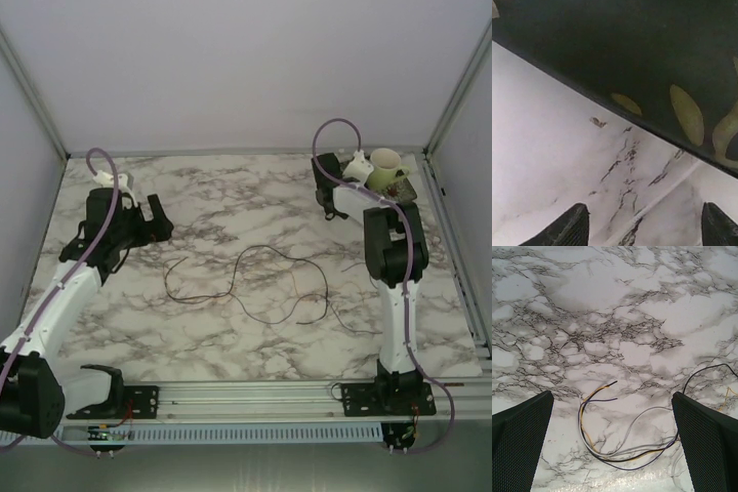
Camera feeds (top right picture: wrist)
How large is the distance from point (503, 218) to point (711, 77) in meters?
0.093

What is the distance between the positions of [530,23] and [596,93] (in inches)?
1.30

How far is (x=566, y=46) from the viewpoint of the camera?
0.465 feet

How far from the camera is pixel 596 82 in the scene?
13.7 centimetres

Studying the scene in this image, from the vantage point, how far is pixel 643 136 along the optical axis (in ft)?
0.507

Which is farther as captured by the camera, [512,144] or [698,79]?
[512,144]

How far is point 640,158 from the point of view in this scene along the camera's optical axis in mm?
154

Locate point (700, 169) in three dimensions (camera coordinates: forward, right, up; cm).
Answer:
(15.1, 3.1, -1.7)

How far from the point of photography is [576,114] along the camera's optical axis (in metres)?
0.158

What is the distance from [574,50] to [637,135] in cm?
3.8

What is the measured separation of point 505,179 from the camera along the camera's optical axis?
0.161 meters

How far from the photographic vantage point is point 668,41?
5.63 inches

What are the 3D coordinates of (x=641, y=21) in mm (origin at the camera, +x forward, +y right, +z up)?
(144, 9, 34)

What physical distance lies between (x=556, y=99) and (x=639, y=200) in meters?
0.049

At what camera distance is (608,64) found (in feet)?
0.462

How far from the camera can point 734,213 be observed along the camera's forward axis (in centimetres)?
14.8

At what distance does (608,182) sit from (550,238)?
5.0cm

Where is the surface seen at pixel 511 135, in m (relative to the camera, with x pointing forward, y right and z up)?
(0.161, -0.038, -0.005)

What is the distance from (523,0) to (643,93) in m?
0.051

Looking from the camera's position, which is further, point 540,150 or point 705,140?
point 540,150
